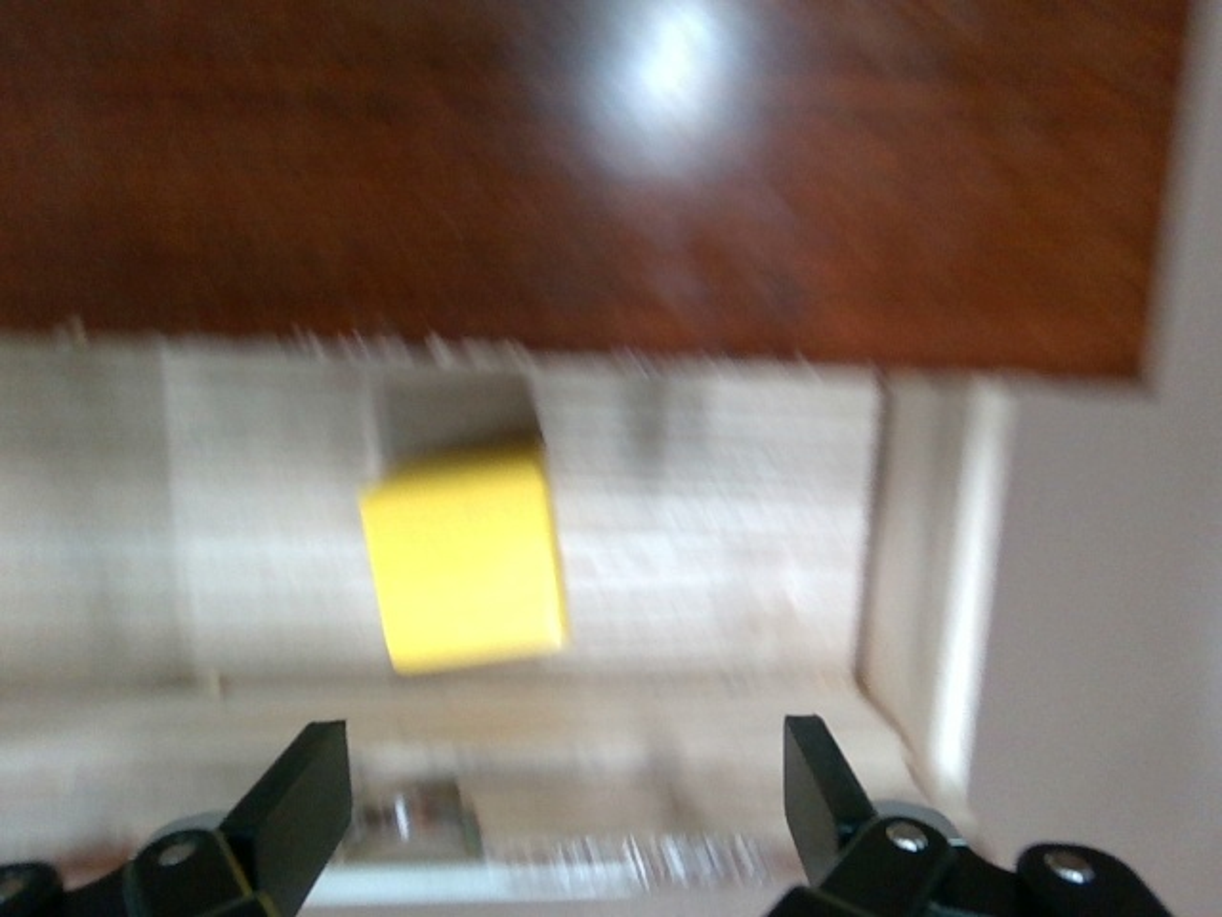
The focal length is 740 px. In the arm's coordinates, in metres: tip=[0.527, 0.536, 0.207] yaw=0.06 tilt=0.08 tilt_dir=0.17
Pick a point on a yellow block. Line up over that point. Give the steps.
Yellow block: pixel (461, 530)
Going straight down, the gripper lands at: (562, 643)
Error right in the image ≈ -0.028 m
Error up in the image ≈ 0.035 m
Image right, in the arm's axes = (cos(yaw), sin(yaw)) = (cos(0.06), sin(0.06)) = (0.998, 0.060)
Image up, in the arm's axes = (-sin(yaw), cos(yaw)) = (-0.060, 0.998)
Move = error right * image right + error up * image up = -0.028 * (0.998, 0.060) + 0.035 * (-0.060, 0.998) = (-0.030, 0.033) m
Goal = tip + move = (0.527, 0.536) + (-0.030, 0.033) = (0.497, 0.569) m
Length of the move = sqrt((-0.030)^2 + 0.033^2) = 0.045 m
Lined up before the move (within 0.02 m)? 0.045 >= 0.02, so no
